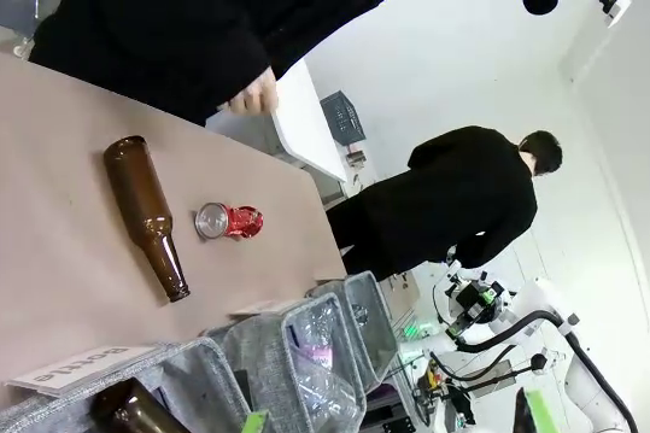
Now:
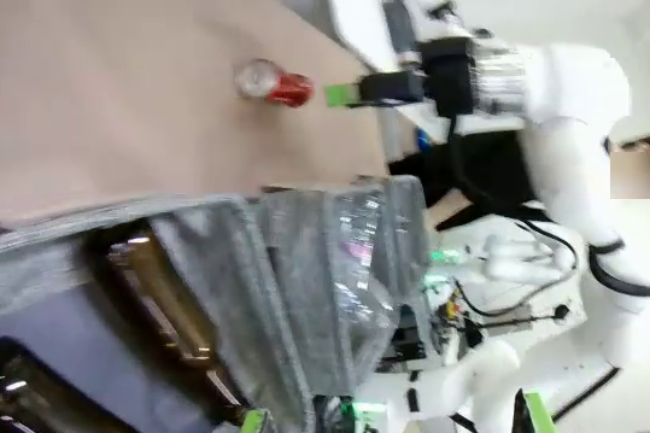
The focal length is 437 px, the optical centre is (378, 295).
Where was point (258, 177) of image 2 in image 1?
[226, 306]
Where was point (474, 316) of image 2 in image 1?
[456, 382]
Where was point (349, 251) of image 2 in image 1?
[311, 358]
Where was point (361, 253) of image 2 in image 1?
[323, 356]
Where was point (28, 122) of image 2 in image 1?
[32, 299]
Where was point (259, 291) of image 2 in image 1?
[236, 410]
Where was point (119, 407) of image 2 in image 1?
out of view
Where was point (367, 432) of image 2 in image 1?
out of view
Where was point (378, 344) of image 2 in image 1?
out of view
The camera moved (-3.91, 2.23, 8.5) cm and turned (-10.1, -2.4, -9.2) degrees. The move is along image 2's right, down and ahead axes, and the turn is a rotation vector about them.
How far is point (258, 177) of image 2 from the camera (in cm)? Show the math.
Same point in image 1: (226, 306)
Lens distortion: too large to triangulate
Depth ≈ 50.4 cm
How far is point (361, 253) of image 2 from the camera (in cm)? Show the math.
Same point in image 1: (323, 356)
Lens distortion: small
Corrected for the turn = (323, 356) rotated by (10.1, 2.4, 9.2) degrees = (339, 271)
Shift in x = 339 − 361 = -22 px
Pixels from centre = 339 − 378 = -39 px
Depth = (focal length × move right − pixels from centre × move ahead) ÷ shift = (437 × (-3.91) − (-39) × 8.5) ÷ (-22) = (-1708.67 − (-331.5)) ÷ (-22) = -1377.17 ÷ (-22) = 62.6 cm
